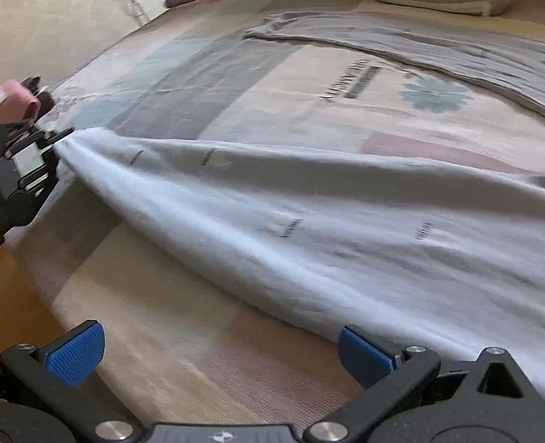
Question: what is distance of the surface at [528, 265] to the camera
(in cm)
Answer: 17.4 centimeters

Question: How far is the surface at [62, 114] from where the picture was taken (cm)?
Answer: 67.4 centimeters

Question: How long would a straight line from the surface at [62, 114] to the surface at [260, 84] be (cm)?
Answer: 51.2 centimeters

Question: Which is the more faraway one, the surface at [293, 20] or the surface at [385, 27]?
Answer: The surface at [293, 20]

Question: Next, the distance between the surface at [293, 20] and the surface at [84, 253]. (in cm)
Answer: 50.2 centimeters

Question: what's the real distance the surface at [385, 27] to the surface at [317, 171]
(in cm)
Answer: 32.1 centimeters

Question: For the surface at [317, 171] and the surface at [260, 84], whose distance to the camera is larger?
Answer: The surface at [260, 84]

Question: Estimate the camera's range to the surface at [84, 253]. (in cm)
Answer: 31.2 centimeters

